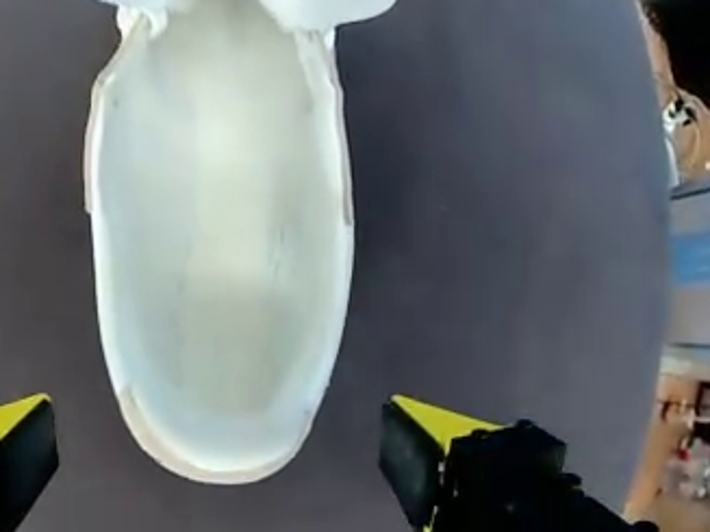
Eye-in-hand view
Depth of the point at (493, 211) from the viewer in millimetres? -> 274 millimeters
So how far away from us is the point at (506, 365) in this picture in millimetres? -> 274 millimeters
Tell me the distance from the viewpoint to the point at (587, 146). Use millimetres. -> 306 millimeters
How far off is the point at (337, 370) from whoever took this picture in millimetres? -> 240 millimeters
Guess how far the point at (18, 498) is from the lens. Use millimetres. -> 68 millimeters
